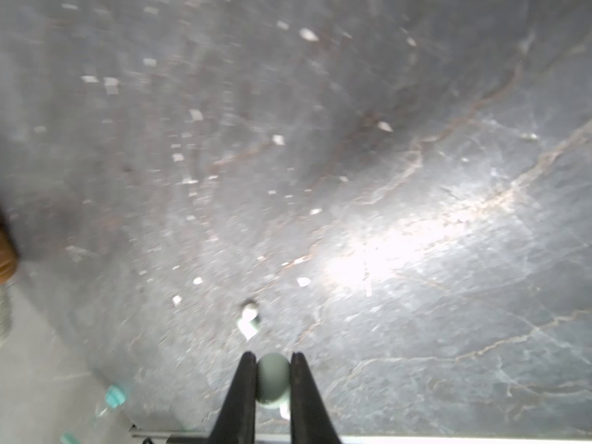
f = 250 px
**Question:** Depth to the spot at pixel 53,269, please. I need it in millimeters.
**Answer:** 360 mm.

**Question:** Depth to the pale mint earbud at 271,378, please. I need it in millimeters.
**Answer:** 84 mm.

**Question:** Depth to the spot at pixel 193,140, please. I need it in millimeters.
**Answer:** 173 mm.

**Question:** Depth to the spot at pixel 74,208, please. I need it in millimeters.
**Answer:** 266 mm.

